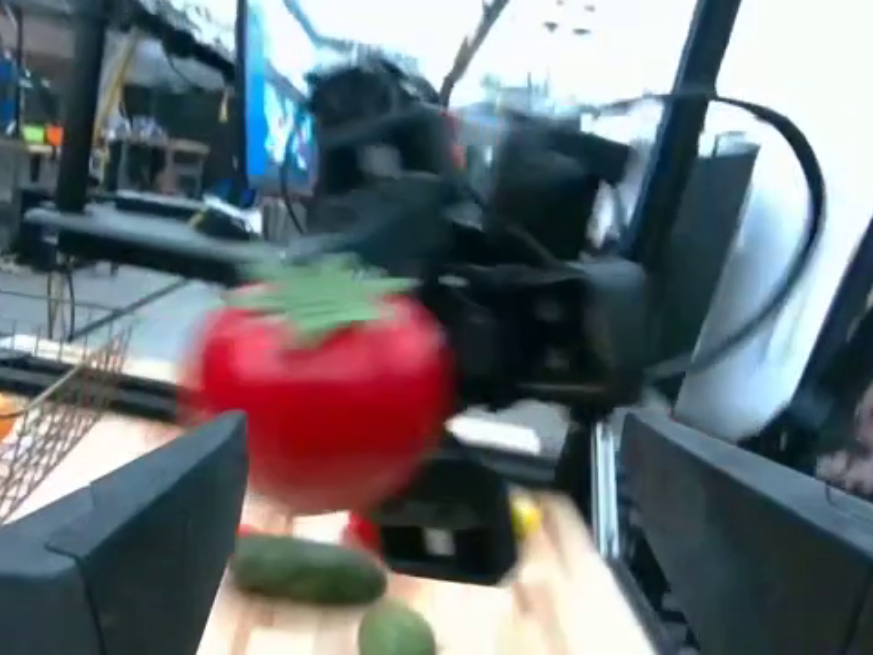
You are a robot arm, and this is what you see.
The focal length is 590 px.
**left or right of the jaws: the red tomato-like fruit near <346, 401>**
left

**How far would the fingers have to move in a straight line to touch the green cucumber near <284, 566> in cm? Number only.**
38.3

**How far ahead of the fingertips, along the gripper's axis, is the red tomato-like fruit near <346, 401> in cm? Number only.**
4.6

